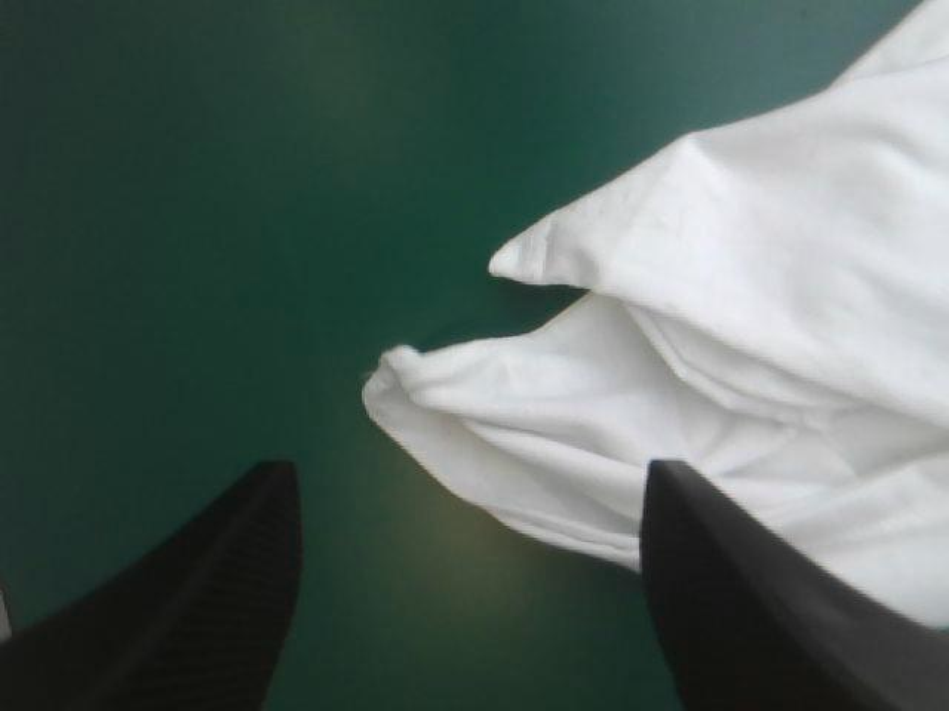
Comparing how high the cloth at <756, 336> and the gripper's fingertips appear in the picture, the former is higher.
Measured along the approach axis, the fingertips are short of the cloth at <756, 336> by 8.2 centimeters.
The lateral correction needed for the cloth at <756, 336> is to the right.
